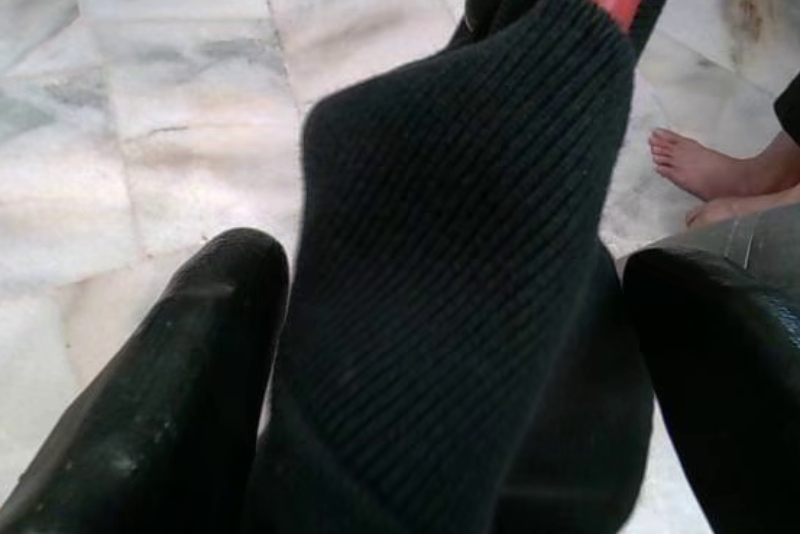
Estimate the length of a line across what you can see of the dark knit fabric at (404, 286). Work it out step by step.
True size ≈ 3.2 cm
Edge pixels: (297, 268), (573, 316)
Size in pixels = √((573 − 297)² + (316 − 268)²) = 280 px
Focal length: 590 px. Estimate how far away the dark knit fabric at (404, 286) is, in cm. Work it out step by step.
Depth = focal length × true size ÷ size in pixels = 590 × 3.2 ÷ 280 = 6.7 cm
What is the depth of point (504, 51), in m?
0.062
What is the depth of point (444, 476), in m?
0.058
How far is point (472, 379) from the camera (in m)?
0.059
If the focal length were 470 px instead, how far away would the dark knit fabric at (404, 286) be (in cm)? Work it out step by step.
Depth = focal length × true size ÷ size in pixels = 470 × 3.2 ÷ 280 = 5.4 cm
